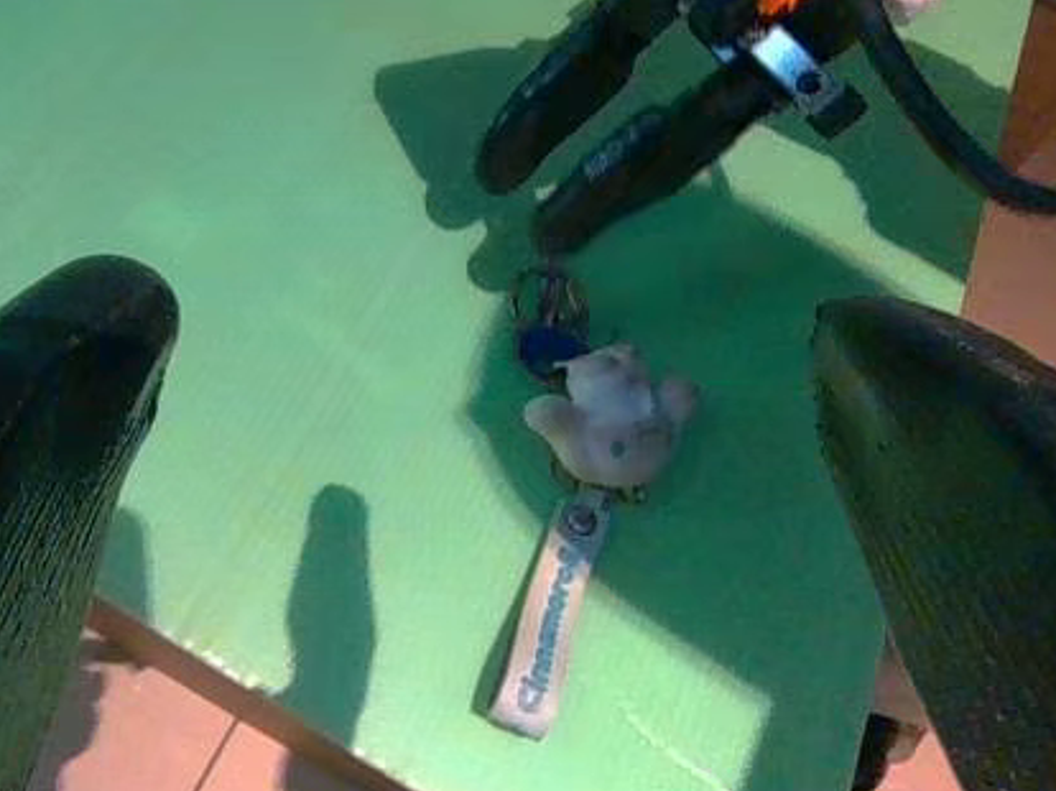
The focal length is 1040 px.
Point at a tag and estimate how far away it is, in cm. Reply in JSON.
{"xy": [529, 690], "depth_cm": 24.7}
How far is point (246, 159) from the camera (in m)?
0.32
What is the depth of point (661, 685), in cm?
25.7
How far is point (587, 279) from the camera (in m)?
0.32
